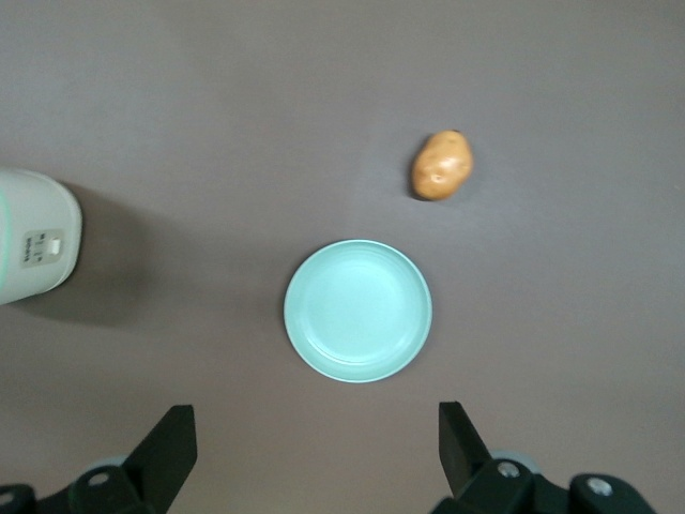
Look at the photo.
Centering the claw on the potato seen at [442, 164] means moving it 12.6 cm to the right and 12.2 cm up.
The left/right gap between the gripper fingers and the pale green plate seen at [358, 310] measures 2.2 cm to the right.
Counting only the direction the gripper points, the potato seen at [442, 164] is ahead of the jaw tips by 37.5 cm.
